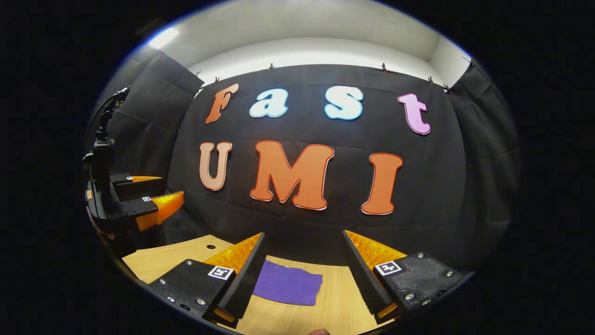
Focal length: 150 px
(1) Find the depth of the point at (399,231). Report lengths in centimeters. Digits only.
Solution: 56.0
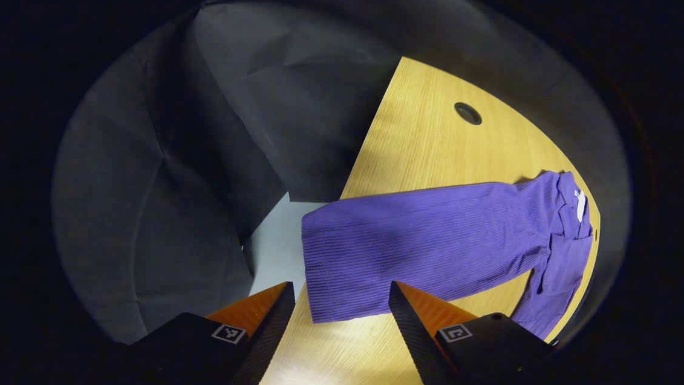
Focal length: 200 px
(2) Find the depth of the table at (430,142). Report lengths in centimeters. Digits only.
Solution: 21.0
